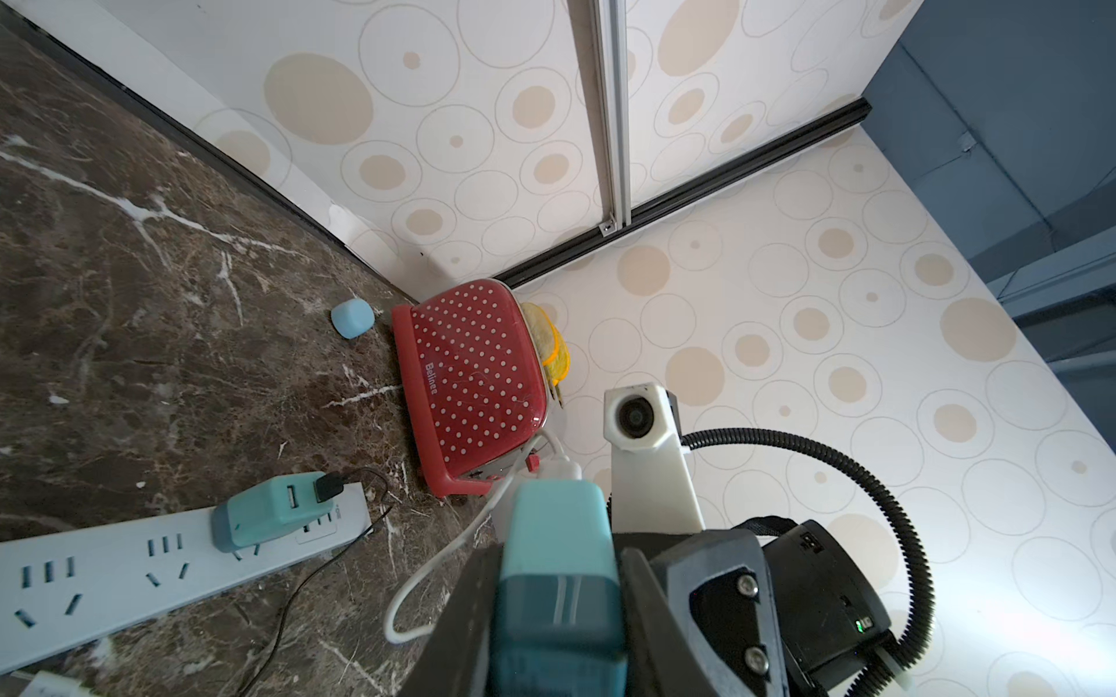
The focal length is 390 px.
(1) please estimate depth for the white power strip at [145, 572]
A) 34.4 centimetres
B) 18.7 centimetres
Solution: B)
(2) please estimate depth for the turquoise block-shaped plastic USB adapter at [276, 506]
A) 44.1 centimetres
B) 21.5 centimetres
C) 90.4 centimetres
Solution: B)
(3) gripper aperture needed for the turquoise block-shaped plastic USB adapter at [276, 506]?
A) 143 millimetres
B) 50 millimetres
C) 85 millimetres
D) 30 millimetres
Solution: D)
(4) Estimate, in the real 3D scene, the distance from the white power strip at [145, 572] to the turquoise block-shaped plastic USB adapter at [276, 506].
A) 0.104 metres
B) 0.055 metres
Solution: B)
